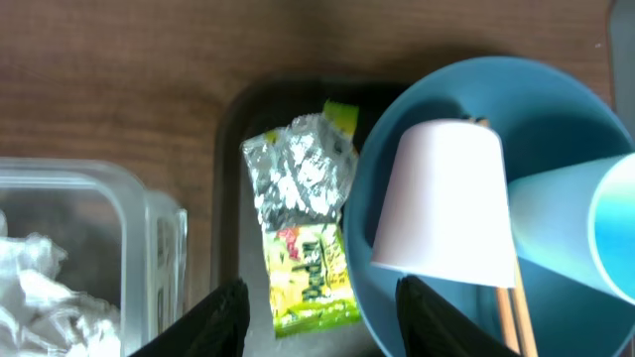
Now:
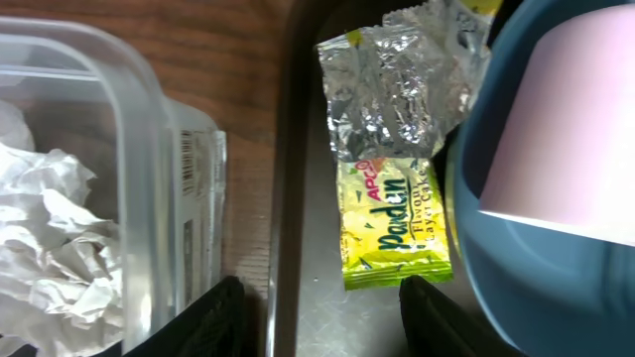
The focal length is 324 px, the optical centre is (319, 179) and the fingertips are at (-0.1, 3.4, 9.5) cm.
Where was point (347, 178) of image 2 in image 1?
[272, 244]
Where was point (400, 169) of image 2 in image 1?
[314, 233]
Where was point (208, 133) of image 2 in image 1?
[173, 216]
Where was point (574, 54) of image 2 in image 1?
[417, 150]
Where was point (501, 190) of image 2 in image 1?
[384, 247]
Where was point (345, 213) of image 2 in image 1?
[272, 273]
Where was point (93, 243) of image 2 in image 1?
[70, 313]
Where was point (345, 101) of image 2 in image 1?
[267, 184]
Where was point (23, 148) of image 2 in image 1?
[1, 237]
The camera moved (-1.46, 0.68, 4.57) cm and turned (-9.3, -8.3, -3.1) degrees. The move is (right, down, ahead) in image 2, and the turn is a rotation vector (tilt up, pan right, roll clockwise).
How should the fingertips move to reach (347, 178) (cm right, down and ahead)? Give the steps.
Same point in image 1: (272, 244)
Lens distortion: small
Without the rotation = (272, 244) rotated by (9.3, 8.3, 3.1) degrees = (318, 189)
Disparity in x = 318 - 347 = -29 px
Pixels from centre = 318 - 319 = -1 px
Depth = (focal length · move right - pixels from centre · move ahead) / disparity = (324 · (-1.46) - (-1) · 4.57) / (-29) = (-473.04 - (-4.57)) / (-29) = -468.47 / (-29) = 16.2 cm
Right of the camera = (x - centre x) · depth / focal length = (347 - 319) · 16.2 / 324 = 1.4 cm
Down from the camera = (y - centre y) · depth / focal length = (178 - 179) · 16.2 / 324 = 0.0 cm
Offset = (right, down, depth) - fingertips = (1.4, 0.0, 16.2) - (-0.1, 3.4, 9.5) = (1.5, -3.4, 6.7) cm
If I closed now, would that point be between the fingertips? no
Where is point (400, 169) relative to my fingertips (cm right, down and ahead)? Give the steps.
Same point in image 1: (314, 233)
Lens distortion: small
Without the rotation = (314, 233) rotated by (9.3, 8.3, 3.1) degrees = (360, 181)
Disparity in x = 360 - 400 = -40 px
Pixels from centre = 360 - 319 = 41 px
Depth = (focal length · move right - pixels from centre · move ahead) / disparity = (324 · (-1.46) - 41 · 4.57) / (-40) = (-473.04 - 187.37) / (-40) = -660.41 / (-40) = 16.5 cm
Right of the camera = (x - centre x) · depth / focal length = (400 - 319) · 16.5 / 324 = 4.1 cm
Down from the camera = (y - centre y) · depth / focal length = (169 - 179) · 16.5 / 324 = -0.5 cm
Offset = (right, down, depth) - fingertips = (4.1, -0.5, 16.5) - (-0.1, 3.4, 9.5) = (4.2, -3.9, 7.0) cm
If I closed now, would that point be between the fingertips? no
